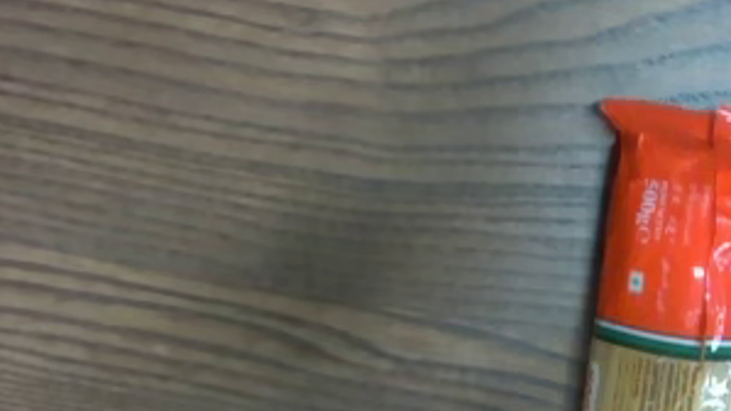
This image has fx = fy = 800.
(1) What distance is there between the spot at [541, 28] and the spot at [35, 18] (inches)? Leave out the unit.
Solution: 6
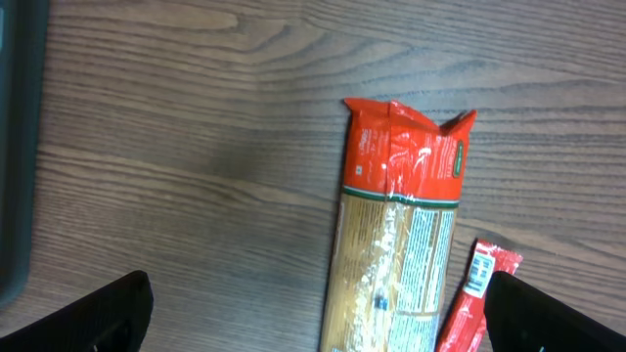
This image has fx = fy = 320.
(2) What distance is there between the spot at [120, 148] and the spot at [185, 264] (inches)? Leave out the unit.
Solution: 4
